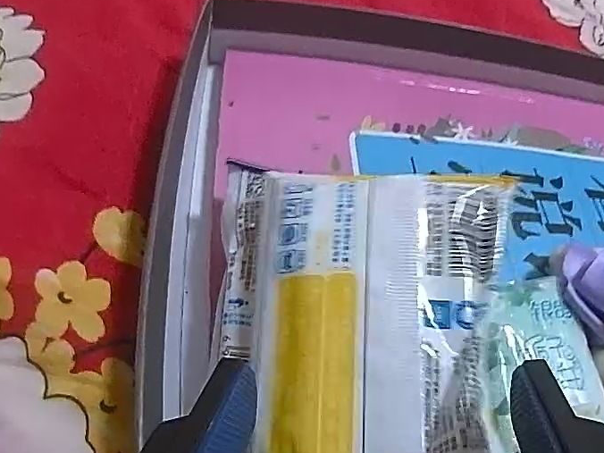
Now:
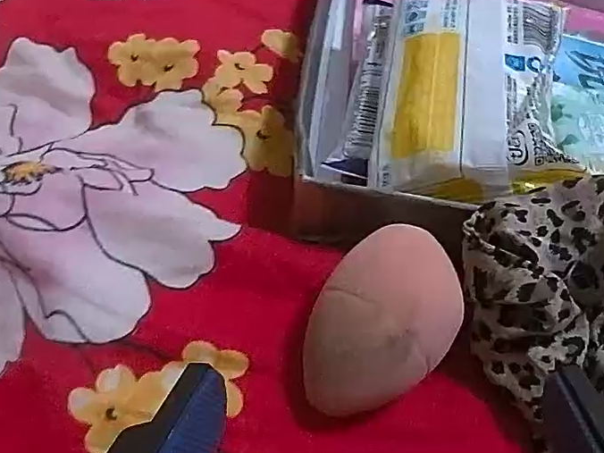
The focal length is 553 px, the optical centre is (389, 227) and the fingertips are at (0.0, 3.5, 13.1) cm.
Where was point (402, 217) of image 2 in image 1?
out of view
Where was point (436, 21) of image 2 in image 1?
[322, 249]
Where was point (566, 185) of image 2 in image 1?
out of view
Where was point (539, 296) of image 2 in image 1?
out of view
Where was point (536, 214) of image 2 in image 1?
out of view
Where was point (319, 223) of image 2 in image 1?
out of view
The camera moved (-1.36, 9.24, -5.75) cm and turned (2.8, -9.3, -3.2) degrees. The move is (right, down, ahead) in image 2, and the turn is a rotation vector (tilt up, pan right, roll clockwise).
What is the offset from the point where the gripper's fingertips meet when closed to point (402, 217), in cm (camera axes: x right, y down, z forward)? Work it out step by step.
Same point in image 1: out of view, so can't triangulate
Estimated depth ≈ 16.8 cm
Right of the camera = (x - centre x) · depth / focal length = (402 - 389) · 16.8 / 553 = 0.4 cm
Down from the camera = (y - centre y) · depth / focal length = (217 - 227) · 16.8 / 553 = -0.3 cm
From the fingertips = (right, down, depth) - fingertips = (0.4, -0.3, 16.8) - (0.0, 3.5, 13.1) = (0.4, -3.8, 3.7) cm
Between the fingers? no
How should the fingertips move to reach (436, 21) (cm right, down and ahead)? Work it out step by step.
Same point in image 1: (322, 249)
Lens distortion: small
With the camera's turn undone = (322, 249) rotated by (-2.8, 9.3, 3.2) degrees = (410, 275)
Disparity in y = 275 - 21 = 254 px
Pixels from centre = 275 - 227 = 48 px
Depth = (focal length · move down - pixels from centre · move ahead) / disparity = (553 · 9.24 - 48 · (-5.75)) / 254 = (5109.72 - (-276)) / 254 = 5385.72 / 254 = 21.2 cm
Right of the camera ≈ 1.9 cm
Down from the camera ≈ -8.3 cm
From the fingertips = (right, down, depth) - fingertips = (1.9, -8.3, 21.2) - (0.0, 3.5, 13.1) = (1.9, -11.8, 8.1) cm
Between the fingers? no
